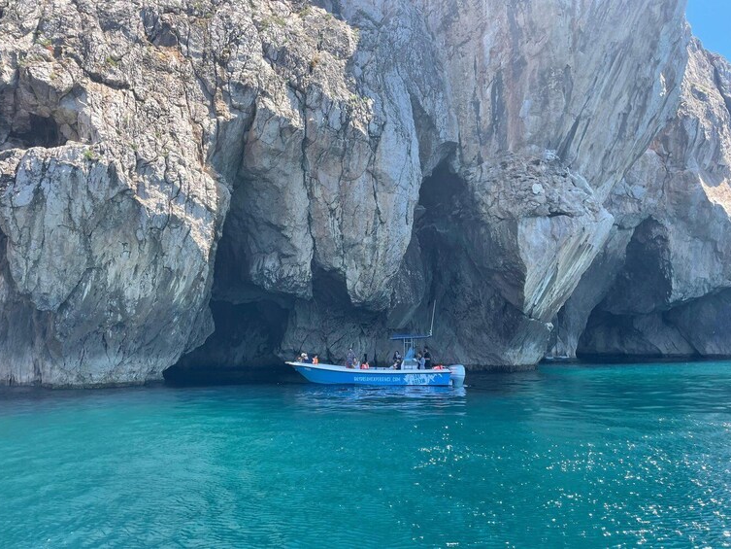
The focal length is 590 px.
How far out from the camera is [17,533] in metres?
11.5

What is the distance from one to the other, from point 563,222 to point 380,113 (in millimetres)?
13713

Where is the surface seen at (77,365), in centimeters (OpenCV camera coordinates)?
(-1469, 465, 3026)

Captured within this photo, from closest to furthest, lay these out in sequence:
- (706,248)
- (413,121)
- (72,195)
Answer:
(72,195), (413,121), (706,248)

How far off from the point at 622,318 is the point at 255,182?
140 ft

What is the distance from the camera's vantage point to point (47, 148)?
29902 millimetres

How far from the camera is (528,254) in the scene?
38.3 m

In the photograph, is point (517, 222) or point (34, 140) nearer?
point (34, 140)

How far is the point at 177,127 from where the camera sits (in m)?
30.2

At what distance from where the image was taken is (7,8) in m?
29.8

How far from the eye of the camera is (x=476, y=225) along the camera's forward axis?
136ft

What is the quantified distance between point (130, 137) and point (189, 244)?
230 inches

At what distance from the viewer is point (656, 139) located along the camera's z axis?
54.4 meters

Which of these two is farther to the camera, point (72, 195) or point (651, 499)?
point (72, 195)

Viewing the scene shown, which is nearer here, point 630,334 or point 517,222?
point 517,222

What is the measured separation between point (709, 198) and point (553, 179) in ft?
73.0

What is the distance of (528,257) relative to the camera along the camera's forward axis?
126 ft

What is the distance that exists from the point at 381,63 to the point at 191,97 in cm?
1295

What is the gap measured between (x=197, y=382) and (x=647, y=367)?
108 feet

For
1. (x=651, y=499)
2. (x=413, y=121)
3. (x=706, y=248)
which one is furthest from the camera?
(x=706, y=248)

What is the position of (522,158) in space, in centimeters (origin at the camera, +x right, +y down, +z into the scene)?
(1093, -803, 4123)

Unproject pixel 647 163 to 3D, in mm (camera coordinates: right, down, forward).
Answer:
(25680, -10091, 54083)

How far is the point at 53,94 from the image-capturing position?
28.2 m
